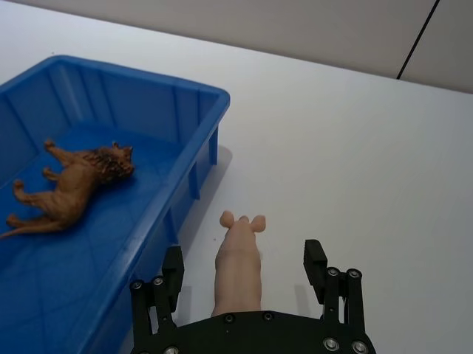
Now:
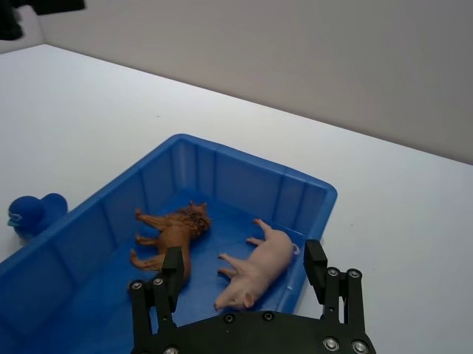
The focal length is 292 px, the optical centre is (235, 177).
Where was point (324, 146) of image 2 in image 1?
[238, 68]
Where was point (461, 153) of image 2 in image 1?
[371, 63]
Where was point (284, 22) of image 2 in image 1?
out of view
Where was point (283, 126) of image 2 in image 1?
[195, 53]
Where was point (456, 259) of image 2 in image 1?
[358, 156]
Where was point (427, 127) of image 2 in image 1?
[338, 39]
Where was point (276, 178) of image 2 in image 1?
[168, 90]
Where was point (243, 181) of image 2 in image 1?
[138, 101]
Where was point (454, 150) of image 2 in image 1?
[364, 60]
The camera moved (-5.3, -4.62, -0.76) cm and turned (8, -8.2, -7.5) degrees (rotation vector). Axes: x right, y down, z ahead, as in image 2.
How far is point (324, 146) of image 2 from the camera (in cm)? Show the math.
Match in image 1: (238, 68)
Lens distortion: small
Corrected for the turn = (238, 68) rotated by (-8, 8.2, 7.5) degrees = (290, 115)
Parallax in x = 290 - 324 = -34 px
Pixels from centre = 290 - 235 = 55 px
Depth = (focal length * move right - pixels from centre * move ahead) / parallax = (292 * (-5.3) - 55 * (-0.76)) / (-34) = (-1547.6 - (-41.8)) / (-34) = -1505.8 / (-34) = 44.3 cm
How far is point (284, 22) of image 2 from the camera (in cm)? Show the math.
Match in image 1: out of view, so can't triangulate
Depth: about 45.0 cm
